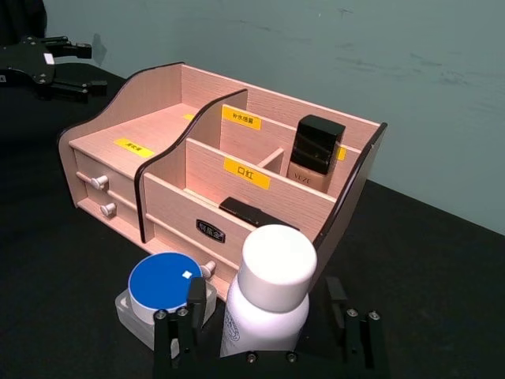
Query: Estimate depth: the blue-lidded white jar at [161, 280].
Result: 22.9 cm
